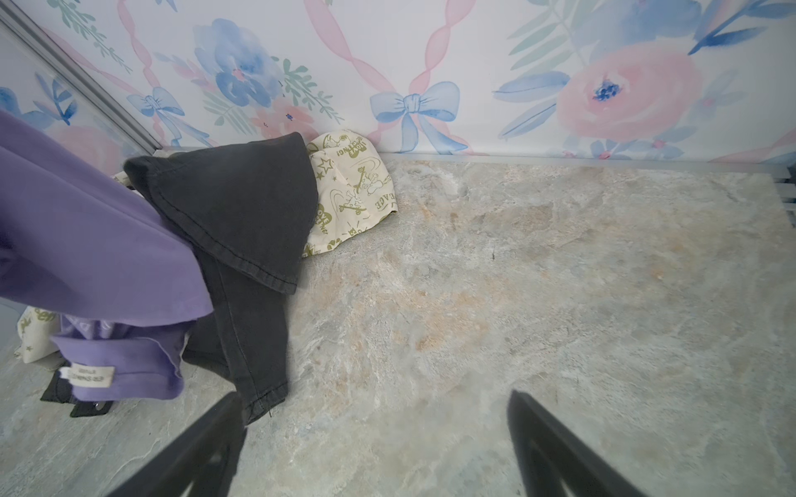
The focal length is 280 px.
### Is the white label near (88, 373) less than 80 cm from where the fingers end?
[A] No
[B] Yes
B

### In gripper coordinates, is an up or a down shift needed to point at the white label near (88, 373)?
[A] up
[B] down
B

